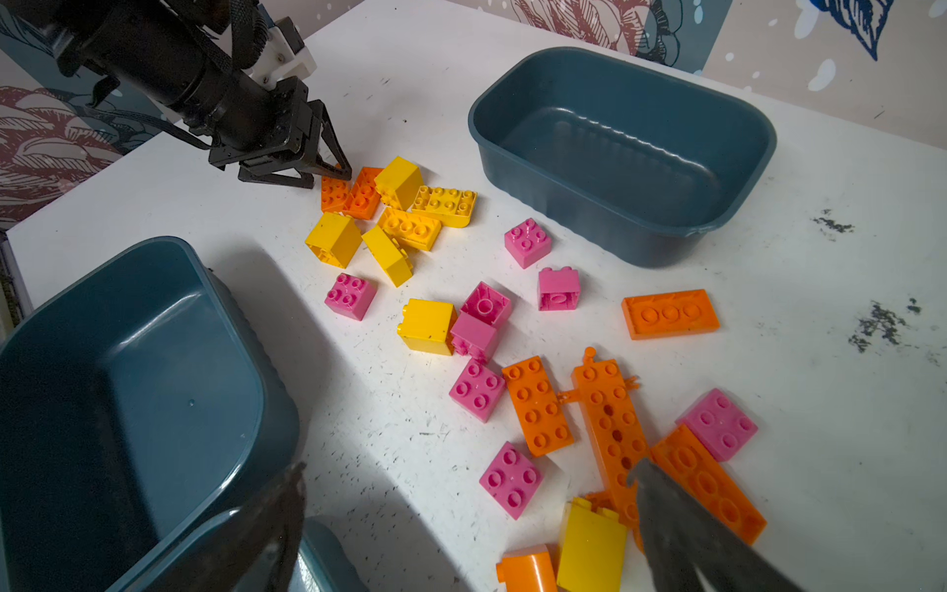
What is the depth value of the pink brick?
~219 mm
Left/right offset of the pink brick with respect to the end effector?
Right: 26 mm
